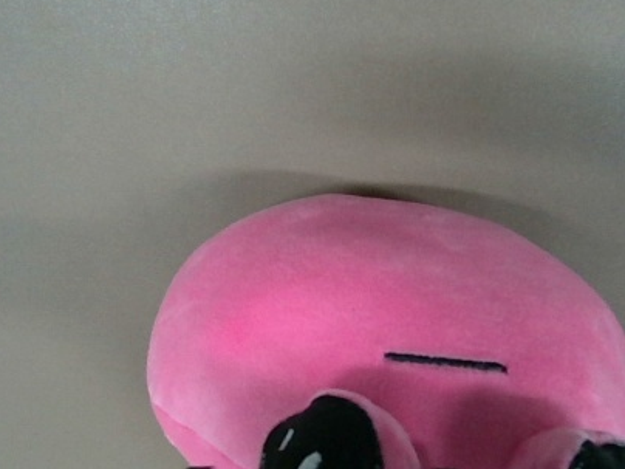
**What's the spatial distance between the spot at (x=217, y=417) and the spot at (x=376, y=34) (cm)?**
17cm

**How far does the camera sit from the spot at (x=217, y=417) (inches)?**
7in

